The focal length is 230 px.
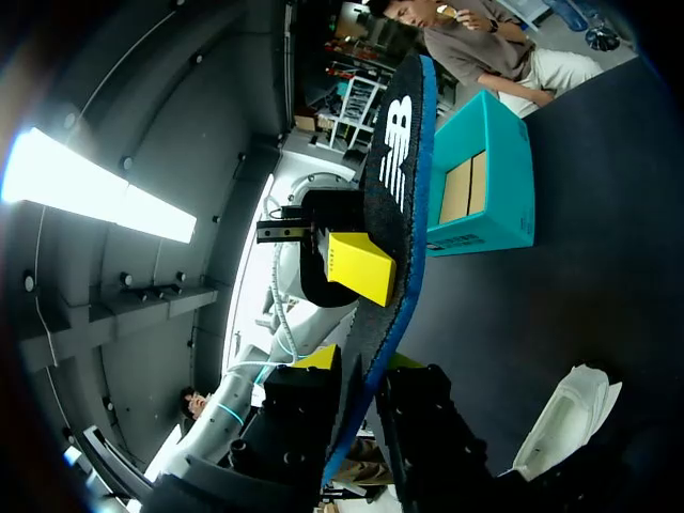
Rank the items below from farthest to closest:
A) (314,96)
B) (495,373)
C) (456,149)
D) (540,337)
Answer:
(314,96), (456,149), (495,373), (540,337)

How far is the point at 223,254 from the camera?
13.939 ft

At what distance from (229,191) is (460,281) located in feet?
16.629

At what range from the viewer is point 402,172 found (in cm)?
7.8

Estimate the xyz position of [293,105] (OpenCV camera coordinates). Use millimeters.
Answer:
(-1369, -3300, 3702)

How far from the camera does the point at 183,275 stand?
3.101m

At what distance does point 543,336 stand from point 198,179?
430.1cm

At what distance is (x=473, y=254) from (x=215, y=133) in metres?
4.176

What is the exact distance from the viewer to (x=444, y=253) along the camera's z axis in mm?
570

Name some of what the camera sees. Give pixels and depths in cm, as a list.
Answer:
- insole (390, 182): 8.9 cm

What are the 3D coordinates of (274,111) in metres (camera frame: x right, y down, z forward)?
(-1.679, -3.001, 3.477)

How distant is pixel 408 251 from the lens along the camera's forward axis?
0.073 meters

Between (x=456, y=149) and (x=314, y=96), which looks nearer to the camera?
(x=456, y=149)

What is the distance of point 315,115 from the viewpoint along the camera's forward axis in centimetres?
380.6

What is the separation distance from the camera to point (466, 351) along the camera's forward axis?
405mm

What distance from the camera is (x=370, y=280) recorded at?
0.308ft

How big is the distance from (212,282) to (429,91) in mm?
5273

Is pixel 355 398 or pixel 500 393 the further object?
pixel 500 393
